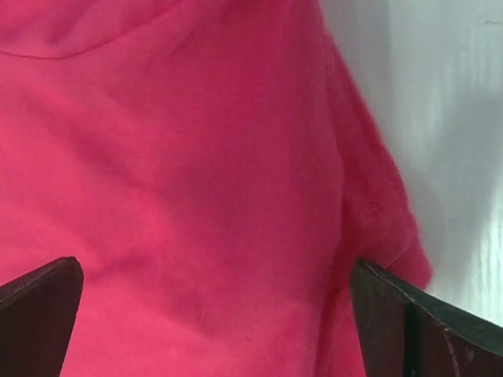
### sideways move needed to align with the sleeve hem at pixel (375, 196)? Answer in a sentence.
It comes to 51 mm right.

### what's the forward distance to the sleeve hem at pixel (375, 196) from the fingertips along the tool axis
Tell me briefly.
12 mm more.

